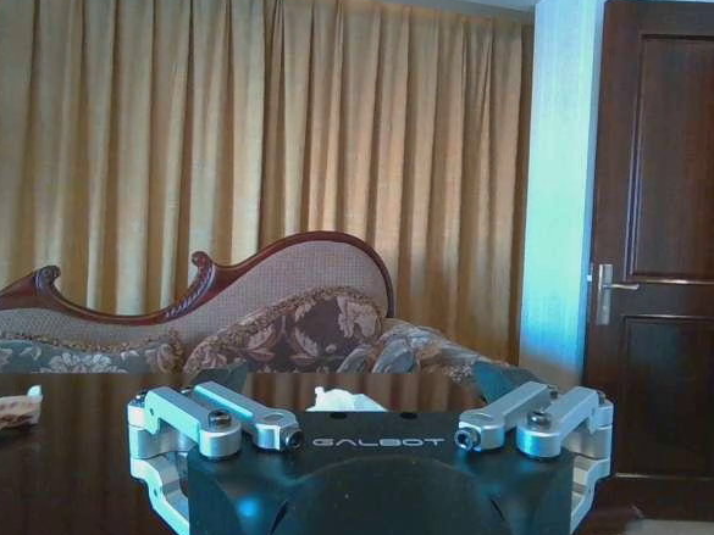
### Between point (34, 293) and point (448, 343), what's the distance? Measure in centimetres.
152

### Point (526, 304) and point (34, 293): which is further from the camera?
point (526, 304)

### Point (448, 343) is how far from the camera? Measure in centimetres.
154

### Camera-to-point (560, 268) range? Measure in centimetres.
209

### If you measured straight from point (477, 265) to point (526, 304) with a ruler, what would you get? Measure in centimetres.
50

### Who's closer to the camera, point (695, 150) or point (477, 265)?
point (695, 150)

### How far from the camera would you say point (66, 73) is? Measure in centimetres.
220

